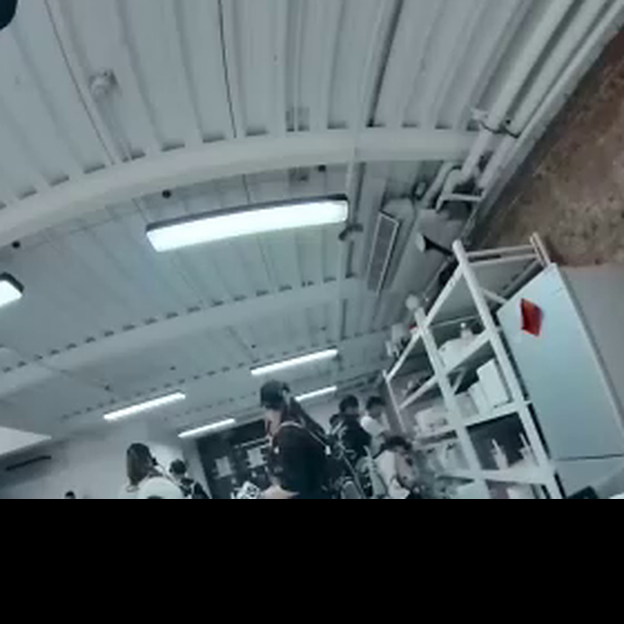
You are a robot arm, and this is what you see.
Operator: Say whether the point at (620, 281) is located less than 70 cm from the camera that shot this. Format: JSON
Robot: {"value": false}
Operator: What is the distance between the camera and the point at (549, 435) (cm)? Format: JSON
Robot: {"value_cm": 113.1}
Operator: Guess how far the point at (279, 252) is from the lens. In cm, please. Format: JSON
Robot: {"value_cm": 331.5}
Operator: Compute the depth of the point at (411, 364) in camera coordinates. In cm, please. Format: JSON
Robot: {"value_cm": 358.4}
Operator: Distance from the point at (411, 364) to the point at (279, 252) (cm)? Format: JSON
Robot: {"value_cm": 187.4}
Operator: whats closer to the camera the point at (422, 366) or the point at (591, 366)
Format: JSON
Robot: {"value": "point at (591, 366)"}
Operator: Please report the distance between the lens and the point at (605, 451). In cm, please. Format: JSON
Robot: {"value_cm": 79.0}
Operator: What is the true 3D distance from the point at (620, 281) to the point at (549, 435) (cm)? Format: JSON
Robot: {"value_cm": 85.4}
